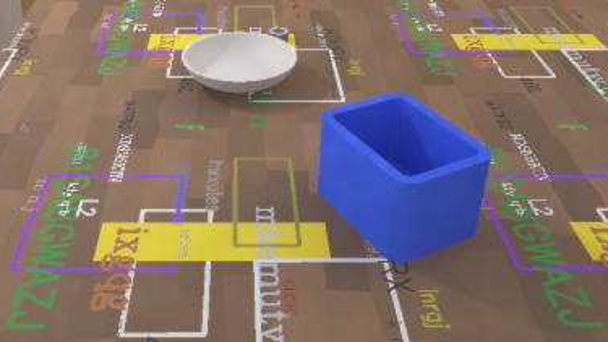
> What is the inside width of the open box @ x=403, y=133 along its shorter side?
6.1 centimetres.
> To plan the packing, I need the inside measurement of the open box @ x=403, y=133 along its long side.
8.5 centimetres.
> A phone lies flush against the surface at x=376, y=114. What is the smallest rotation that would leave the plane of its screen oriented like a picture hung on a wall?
0 degrees.
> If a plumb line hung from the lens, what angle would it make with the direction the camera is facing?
56 degrees.
